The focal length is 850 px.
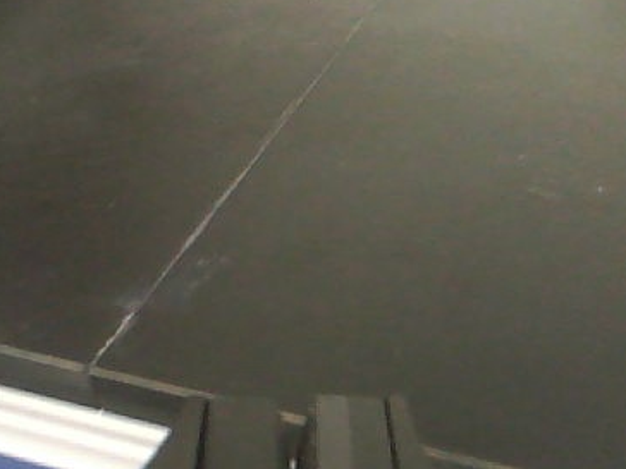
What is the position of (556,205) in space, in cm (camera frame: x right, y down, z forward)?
(11.5, -1.4, 40.3)

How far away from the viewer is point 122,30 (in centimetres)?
62.2

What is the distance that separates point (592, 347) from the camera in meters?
0.32

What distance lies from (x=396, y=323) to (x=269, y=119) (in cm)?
19.4

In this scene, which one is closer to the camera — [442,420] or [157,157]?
[442,420]

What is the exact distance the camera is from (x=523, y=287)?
355 mm

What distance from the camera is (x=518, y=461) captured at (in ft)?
0.93

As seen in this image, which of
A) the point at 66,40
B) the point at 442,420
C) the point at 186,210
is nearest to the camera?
the point at 442,420

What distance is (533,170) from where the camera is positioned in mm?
429

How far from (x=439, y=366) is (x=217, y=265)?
0.379ft

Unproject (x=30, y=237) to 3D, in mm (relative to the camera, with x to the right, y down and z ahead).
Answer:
(-138, 2, 413)

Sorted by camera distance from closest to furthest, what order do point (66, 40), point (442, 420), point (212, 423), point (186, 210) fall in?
1. point (212, 423)
2. point (442, 420)
3. point (186, 210)
4. point (66, 40)

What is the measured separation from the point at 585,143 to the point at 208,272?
0.690 ft

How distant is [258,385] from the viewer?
318 millimetres

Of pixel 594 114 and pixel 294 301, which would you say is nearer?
pixel 294 301

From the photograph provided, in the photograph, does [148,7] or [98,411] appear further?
[148,7]

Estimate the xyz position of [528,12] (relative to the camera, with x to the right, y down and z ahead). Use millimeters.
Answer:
(151, -155, 598)

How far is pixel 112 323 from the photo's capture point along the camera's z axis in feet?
1.16

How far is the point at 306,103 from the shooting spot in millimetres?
506

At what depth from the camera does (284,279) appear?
370 mm

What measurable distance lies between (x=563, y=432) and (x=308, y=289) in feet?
0.40

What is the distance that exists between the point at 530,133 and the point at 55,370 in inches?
10.76

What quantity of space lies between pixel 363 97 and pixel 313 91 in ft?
0.10
